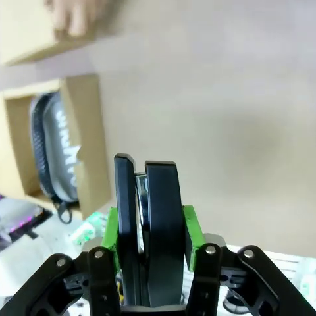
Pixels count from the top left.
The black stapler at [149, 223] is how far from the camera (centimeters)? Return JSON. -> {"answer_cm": 11.8}
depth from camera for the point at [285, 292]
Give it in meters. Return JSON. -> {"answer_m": 0.073}
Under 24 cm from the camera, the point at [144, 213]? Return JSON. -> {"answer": true}
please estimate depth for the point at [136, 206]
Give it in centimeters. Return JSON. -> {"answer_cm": 12.2}
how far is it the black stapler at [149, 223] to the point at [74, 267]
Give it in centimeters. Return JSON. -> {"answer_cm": 4.3}
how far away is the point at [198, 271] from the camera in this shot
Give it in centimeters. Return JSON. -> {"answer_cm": 8.6}
